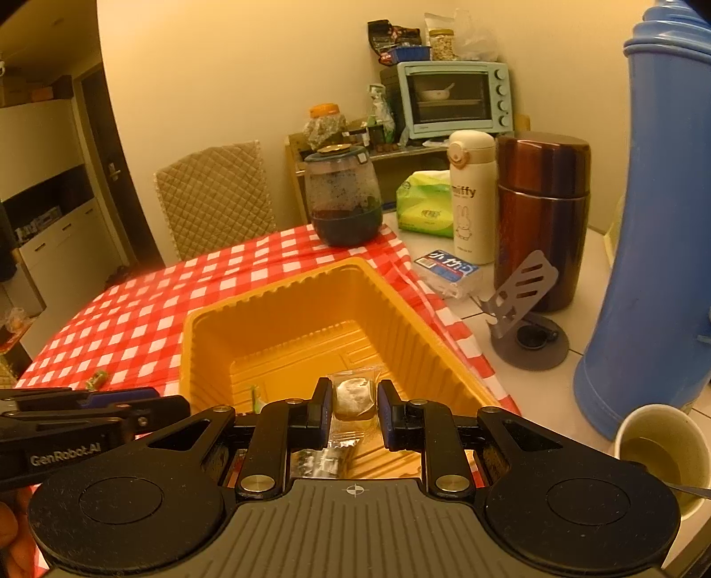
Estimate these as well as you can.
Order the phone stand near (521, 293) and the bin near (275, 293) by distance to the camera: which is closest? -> phone stand
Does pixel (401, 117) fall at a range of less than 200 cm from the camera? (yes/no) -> Yes
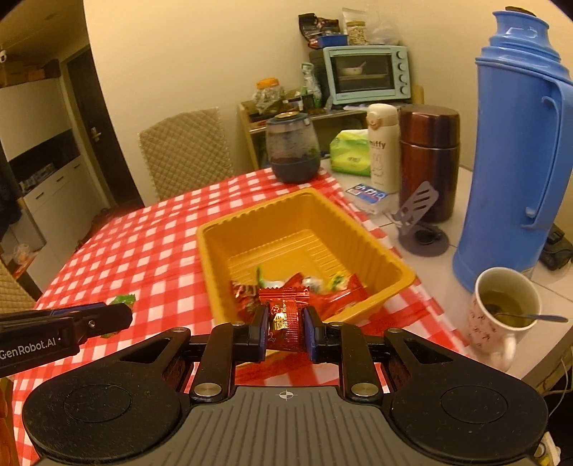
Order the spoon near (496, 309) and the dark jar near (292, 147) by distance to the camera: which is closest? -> spoon
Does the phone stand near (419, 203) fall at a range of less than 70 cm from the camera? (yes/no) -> Yes
